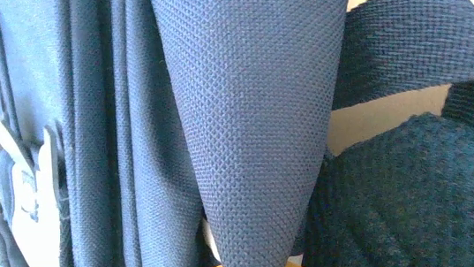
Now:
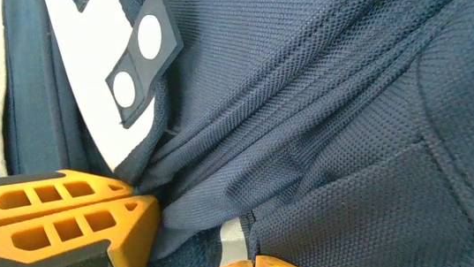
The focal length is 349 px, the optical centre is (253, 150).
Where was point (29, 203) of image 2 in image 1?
out of view
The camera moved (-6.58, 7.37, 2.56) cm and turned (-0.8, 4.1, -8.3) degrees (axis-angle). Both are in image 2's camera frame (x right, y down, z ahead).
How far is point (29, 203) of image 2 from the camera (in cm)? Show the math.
Same point in image 1: out of view, so can't triangulate
Estimated depth ≈ 13.0 cm
